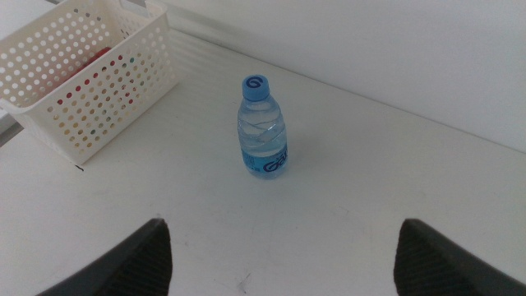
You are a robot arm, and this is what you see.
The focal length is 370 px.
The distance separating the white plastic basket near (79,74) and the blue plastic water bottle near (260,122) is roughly 25cm.
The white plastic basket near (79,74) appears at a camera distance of 49cm.
